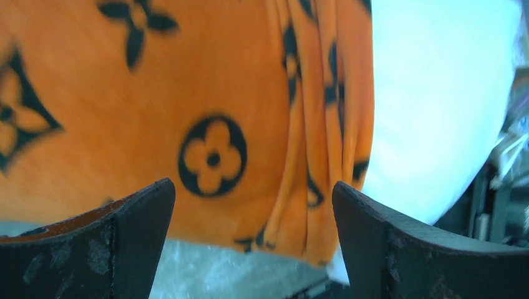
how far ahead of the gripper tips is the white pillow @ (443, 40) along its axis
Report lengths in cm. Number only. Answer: 14.0
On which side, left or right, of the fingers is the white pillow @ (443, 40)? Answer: right
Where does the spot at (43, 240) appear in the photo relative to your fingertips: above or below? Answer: below
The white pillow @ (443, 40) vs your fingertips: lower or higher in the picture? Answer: higher
